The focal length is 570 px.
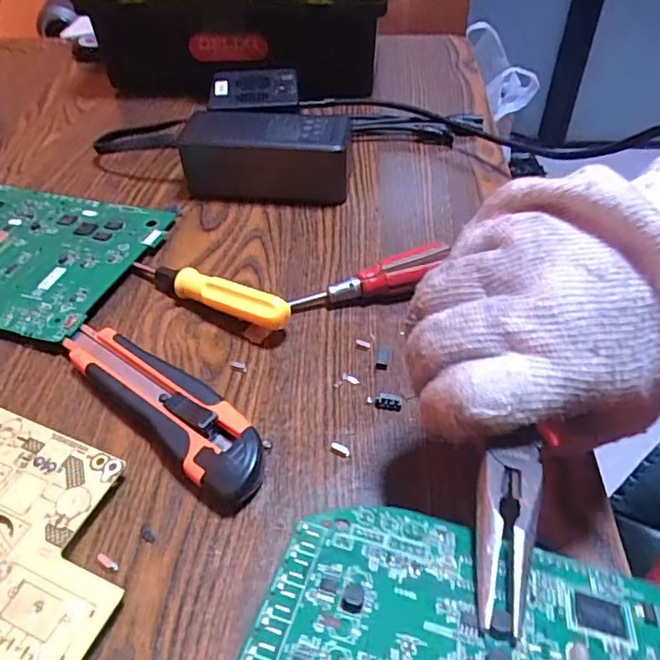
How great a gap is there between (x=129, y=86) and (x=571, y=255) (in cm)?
56.2

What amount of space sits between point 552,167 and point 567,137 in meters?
0.244

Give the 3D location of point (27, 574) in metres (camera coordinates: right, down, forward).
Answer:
(-0.129, 0.104, 0.243)

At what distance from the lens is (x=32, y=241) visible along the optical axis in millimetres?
412

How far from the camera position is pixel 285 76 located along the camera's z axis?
1.615ft

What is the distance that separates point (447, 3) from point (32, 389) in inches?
44.37

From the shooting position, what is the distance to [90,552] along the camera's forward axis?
0.258 metres

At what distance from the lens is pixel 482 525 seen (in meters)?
0.170

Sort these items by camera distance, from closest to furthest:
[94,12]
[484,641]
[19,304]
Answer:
[484,641] < [19,304] < [94,12]

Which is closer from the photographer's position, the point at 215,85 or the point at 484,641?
the point at 484,641

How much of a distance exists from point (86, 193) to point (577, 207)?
1.328 ft

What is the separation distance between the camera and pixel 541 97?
1.696 m

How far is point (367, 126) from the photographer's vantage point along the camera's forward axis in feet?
1.680

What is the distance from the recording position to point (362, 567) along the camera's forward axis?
165 millimetres

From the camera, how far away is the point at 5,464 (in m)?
0.280

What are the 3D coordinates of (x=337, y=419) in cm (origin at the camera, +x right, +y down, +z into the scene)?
(0.4, 4.9, 30.9)

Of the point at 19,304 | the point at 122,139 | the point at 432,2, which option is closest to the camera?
the point at 19,304

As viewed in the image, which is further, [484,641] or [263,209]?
[263,209]

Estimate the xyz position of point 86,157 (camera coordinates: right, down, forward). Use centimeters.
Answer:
(-21.6, -15.3, 50.5)

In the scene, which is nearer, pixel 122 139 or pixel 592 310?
pixel 592 310

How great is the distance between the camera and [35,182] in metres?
0.481

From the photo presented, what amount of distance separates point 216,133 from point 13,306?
0.608 feet

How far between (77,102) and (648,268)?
0.573m
